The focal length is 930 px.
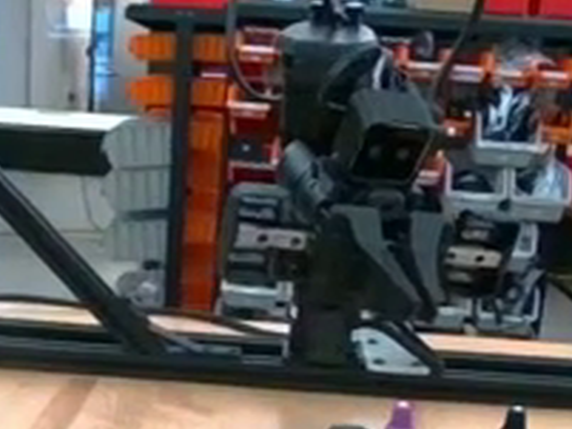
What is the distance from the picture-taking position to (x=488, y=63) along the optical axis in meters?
2.189

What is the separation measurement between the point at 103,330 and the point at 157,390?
0.087m

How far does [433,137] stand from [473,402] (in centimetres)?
24.6

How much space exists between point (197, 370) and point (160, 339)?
0.038 metres

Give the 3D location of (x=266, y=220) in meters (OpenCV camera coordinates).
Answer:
(-0.013, 0.005, 0.555)

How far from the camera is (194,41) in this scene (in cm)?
253.2

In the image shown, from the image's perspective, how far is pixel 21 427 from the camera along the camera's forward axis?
601mm

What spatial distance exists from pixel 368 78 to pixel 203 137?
6.633ft

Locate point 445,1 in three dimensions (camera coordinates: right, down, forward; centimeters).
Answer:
(35.7, -47.9, 217.6)

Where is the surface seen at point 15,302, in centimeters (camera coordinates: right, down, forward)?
(-25.3, 8.3, 84.4)

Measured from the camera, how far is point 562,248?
242.5 cm

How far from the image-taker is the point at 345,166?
55.9cm

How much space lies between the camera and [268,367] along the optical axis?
0.707m

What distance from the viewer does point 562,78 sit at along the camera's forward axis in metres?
2.203

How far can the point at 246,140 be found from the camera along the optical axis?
8.055 feet

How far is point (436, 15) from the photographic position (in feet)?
7.136
